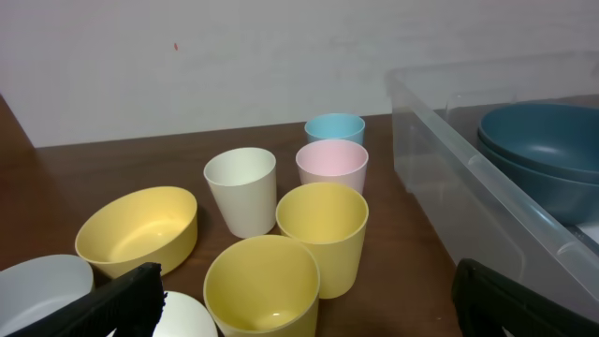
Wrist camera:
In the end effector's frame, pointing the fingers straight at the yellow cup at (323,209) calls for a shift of 2.1 centimeters to the right and 9.1 centimeters down.
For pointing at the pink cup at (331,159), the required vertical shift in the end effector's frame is down.
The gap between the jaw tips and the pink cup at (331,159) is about 26.8 centimeters.
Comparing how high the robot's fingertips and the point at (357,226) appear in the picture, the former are lower.
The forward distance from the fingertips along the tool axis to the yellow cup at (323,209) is 17.6 centimeters.
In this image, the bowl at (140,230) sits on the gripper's left.
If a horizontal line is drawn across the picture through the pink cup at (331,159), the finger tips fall below it.
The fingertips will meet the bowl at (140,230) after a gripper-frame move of 19.6 centimeters to the left, 15.7 centimeters down and 22.6 centimeters forward.
